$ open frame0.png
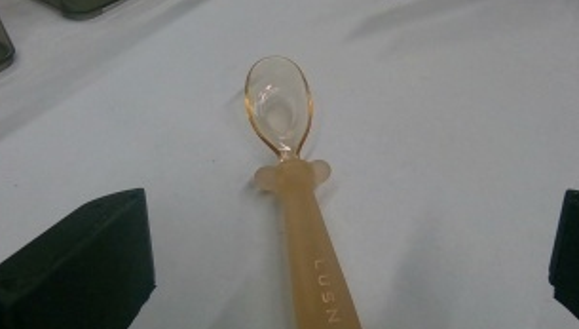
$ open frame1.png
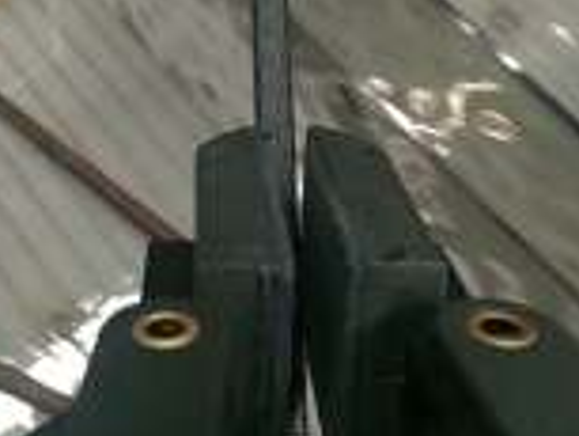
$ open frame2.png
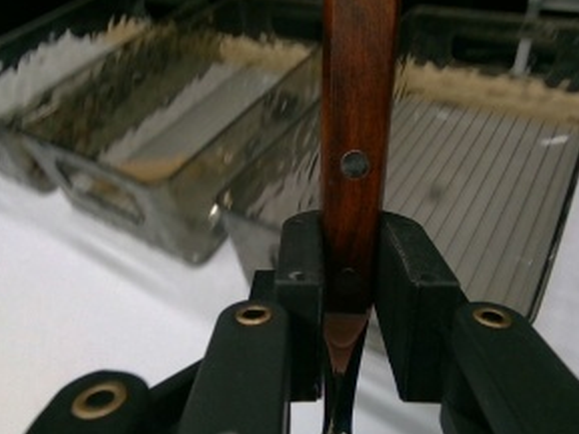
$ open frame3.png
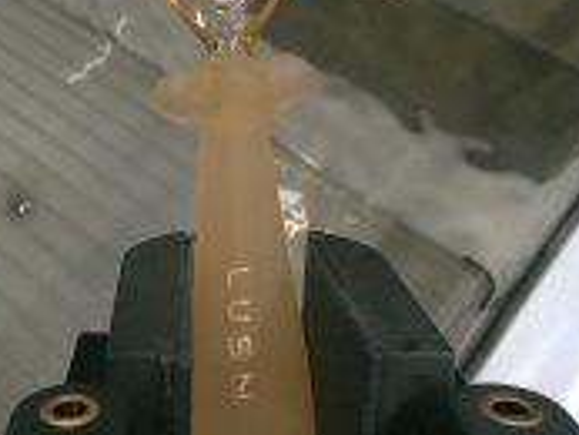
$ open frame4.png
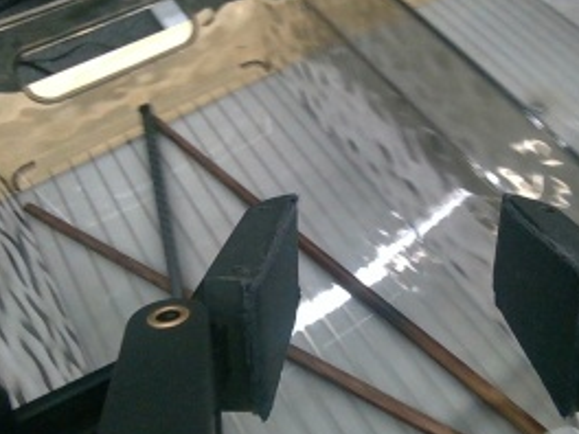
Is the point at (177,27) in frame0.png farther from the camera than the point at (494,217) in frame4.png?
yes

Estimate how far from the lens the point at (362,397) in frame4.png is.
19.0 centimeters

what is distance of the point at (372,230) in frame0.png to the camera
14.8 centimeters

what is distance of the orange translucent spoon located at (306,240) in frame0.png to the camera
12.6 centimeters

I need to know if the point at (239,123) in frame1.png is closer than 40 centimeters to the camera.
yes

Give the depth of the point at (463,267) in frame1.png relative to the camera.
19.2 centimeters

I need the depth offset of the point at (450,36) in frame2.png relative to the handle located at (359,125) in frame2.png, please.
27.2 centimeters

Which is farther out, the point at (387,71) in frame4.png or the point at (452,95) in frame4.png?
the point at (387,71) in frame4.png

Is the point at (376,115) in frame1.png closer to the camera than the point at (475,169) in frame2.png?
yes

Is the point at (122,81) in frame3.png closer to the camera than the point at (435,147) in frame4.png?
no

